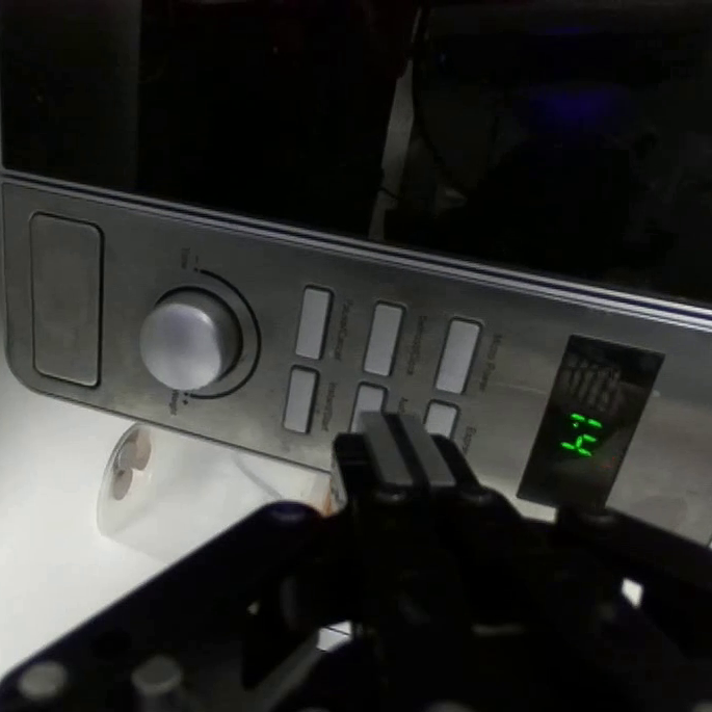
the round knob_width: 0.033 m
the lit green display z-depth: 0.214 m
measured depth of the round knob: 0.237 m
